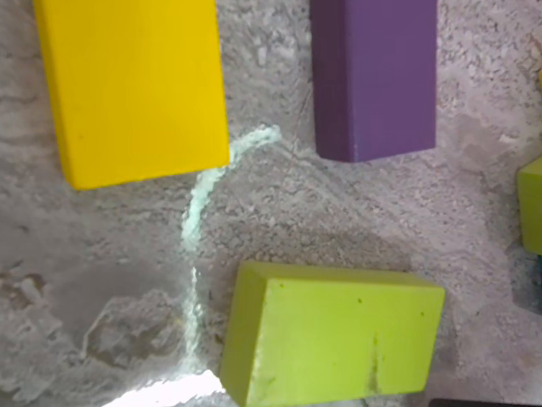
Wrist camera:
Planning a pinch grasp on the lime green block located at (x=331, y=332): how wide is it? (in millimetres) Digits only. 31
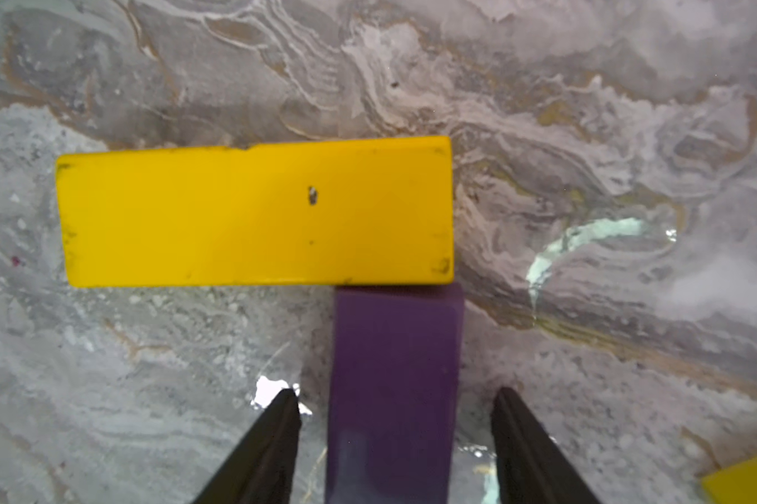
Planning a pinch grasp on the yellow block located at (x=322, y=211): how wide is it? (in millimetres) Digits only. 28
